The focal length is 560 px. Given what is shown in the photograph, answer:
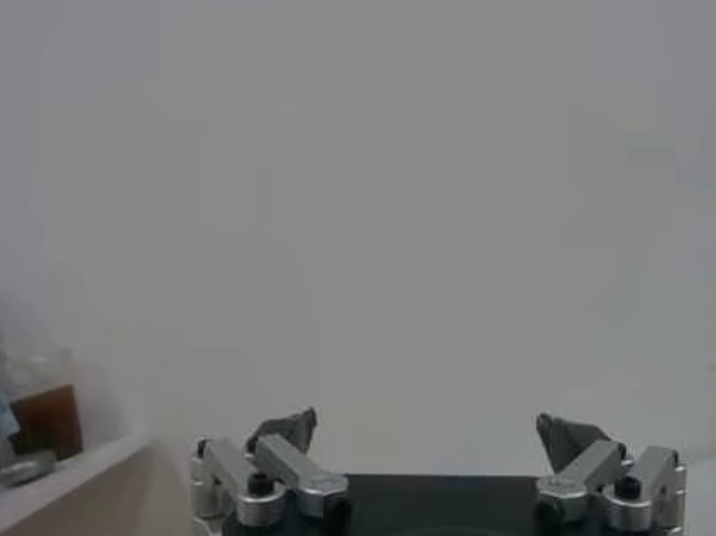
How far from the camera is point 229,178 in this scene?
69.2cm

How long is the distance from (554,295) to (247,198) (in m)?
0.380

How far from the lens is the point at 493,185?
63.5 centimetres

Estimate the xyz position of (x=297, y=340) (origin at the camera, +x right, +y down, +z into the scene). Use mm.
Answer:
(-72, 88, 679)

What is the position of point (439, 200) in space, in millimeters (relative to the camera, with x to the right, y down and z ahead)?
(96, -78, 646)

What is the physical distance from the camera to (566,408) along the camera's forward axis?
2.039ft

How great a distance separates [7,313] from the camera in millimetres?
746

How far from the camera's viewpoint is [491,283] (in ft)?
2.086

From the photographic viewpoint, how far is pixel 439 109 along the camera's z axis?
646 mm

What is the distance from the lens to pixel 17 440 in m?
0.649

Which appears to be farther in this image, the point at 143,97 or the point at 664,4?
the point at 143,97

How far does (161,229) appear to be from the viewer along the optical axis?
27.86 inches

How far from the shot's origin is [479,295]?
639mm

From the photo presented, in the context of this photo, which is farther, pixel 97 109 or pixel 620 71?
pixel 97 109

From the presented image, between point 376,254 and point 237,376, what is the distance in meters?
0.227

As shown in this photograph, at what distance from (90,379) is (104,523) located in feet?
0.612

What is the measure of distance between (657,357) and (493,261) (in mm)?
217

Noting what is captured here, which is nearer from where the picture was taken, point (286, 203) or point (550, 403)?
point (550, 403)

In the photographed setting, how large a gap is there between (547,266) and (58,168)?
612 millimetres

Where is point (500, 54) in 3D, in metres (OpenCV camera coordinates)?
(0.164, -0.244, 0.633)

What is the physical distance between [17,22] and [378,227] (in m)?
0.523
